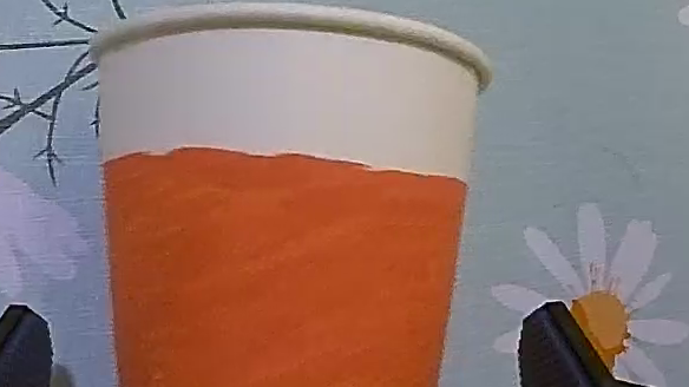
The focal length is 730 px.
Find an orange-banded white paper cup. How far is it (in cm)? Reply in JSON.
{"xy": [283, 149], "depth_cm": 10.4}
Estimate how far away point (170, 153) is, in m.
0.109
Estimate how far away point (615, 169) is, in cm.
19.7
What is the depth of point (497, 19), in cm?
19.9
